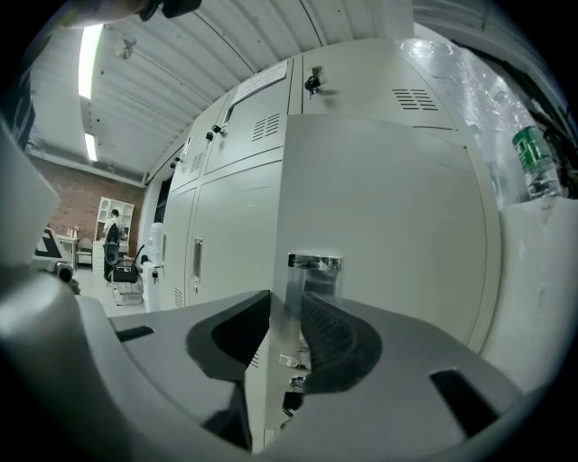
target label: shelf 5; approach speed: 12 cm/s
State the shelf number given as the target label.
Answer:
The target label is shelf 5.
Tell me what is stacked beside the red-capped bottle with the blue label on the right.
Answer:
The bottle's label is green, not blue.
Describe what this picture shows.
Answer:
A gripper with dark fingertips is in front of pale metal lockers, with a person and some furniture in the background of a room with a brick wall.
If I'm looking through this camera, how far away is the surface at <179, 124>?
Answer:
Approximately 61.2 inches.
